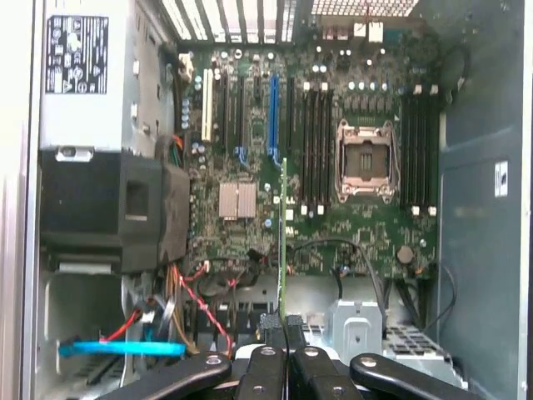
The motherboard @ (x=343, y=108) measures 313 millimetres across.
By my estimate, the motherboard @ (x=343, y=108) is 409 millimetres from the camera.
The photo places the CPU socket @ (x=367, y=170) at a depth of 405 millimetres.
